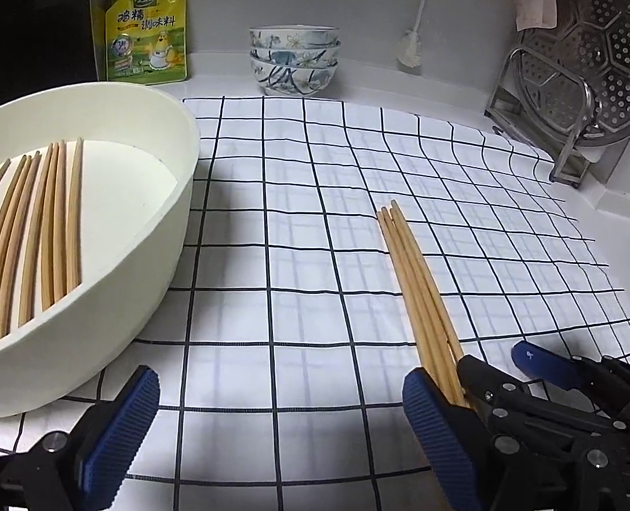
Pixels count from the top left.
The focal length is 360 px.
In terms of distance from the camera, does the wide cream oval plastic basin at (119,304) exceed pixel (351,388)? no
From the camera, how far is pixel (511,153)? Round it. 42 cm, roughly.
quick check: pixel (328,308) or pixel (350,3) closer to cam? It's pixel (328,308).
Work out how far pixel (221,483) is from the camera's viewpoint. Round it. Roughly 13 cm.
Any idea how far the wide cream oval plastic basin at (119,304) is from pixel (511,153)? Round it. I get 48 cm.
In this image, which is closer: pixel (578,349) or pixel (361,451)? Pixel (361,451), by the look of it.
